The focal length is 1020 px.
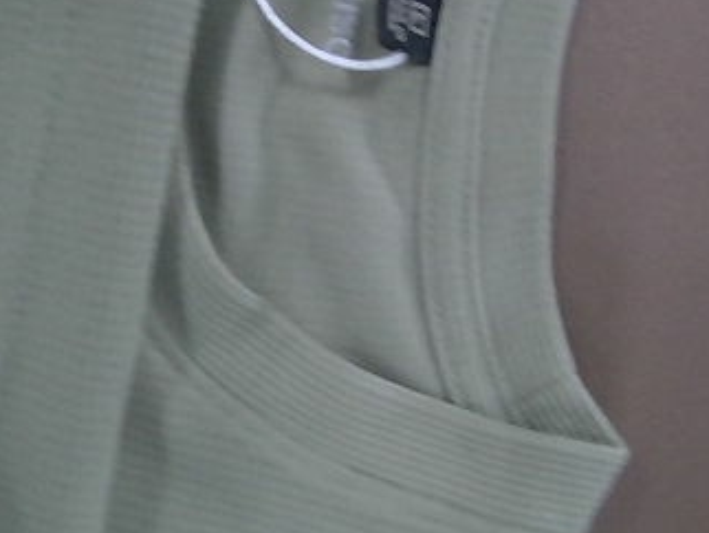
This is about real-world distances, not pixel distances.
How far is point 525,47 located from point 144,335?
0.304 ft

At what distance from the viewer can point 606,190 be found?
203 mm

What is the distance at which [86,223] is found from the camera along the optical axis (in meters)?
0.186

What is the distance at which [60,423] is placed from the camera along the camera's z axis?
18.8cm

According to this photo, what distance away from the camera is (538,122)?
0.200 metres

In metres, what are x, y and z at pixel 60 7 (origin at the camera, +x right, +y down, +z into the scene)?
(-0.053, -0.047, 0.185)

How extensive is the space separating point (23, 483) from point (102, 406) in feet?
0.068

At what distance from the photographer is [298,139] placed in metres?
0.195

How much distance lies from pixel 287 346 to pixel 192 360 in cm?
1.8

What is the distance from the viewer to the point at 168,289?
0.636 ft

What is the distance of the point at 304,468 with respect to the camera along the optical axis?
19.8 centimetres

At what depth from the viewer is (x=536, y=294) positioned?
0.665 feet

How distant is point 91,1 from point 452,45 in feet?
0.223

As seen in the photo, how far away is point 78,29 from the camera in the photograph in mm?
185

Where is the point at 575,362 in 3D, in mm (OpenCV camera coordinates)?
(45, 19, 205)

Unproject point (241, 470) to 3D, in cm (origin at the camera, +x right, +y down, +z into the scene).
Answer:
(-2.2, 3.9, 19.8)

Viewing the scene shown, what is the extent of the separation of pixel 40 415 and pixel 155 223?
41 mm

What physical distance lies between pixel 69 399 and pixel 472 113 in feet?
0.305
